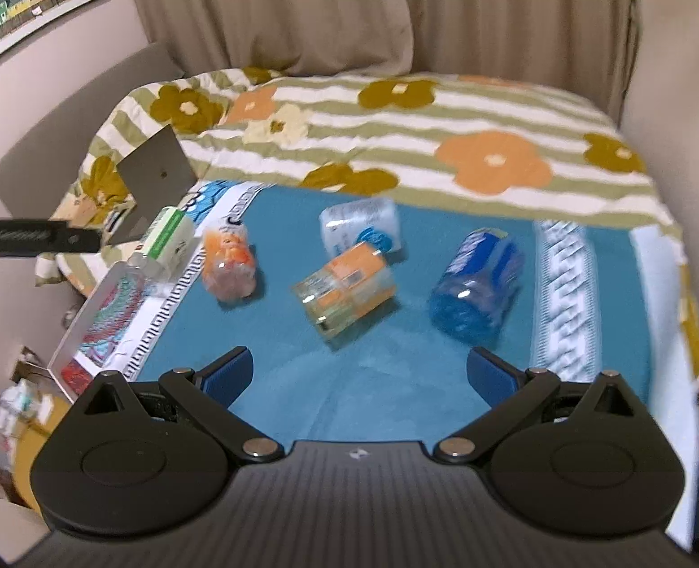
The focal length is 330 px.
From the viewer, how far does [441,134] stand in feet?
2.598

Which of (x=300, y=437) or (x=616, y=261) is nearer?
(x=300, y=437)

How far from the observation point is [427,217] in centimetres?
38.4

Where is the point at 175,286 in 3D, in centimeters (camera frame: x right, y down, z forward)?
(-22.2, 0.5, 38.7)

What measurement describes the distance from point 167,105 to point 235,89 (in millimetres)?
343

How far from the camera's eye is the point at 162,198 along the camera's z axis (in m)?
0.759

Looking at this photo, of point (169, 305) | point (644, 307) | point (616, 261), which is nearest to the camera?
point (644, 307)

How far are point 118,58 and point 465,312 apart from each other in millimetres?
1809

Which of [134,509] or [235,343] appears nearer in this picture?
[134,509]

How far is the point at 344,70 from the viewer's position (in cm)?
122.8

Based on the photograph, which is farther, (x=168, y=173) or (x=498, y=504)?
(x=168, y=173)

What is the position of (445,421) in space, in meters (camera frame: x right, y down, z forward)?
(0.077, 0.113, 0.249)

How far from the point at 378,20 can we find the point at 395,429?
51.81 inches

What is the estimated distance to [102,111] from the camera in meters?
0.968

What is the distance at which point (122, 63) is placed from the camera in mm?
1003

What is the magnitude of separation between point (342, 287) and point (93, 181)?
3.793 feet

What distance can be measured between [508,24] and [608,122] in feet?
1.705

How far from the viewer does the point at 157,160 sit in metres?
0.737

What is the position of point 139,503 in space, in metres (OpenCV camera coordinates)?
(-0.034, 0.035, 0.037)

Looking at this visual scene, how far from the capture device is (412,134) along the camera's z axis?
0.811 meters

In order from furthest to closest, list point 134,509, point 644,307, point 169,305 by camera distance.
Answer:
point 169,305 → point 644,307 → point 134,509

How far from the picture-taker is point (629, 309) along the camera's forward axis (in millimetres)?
262

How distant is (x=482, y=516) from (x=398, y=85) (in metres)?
1.173
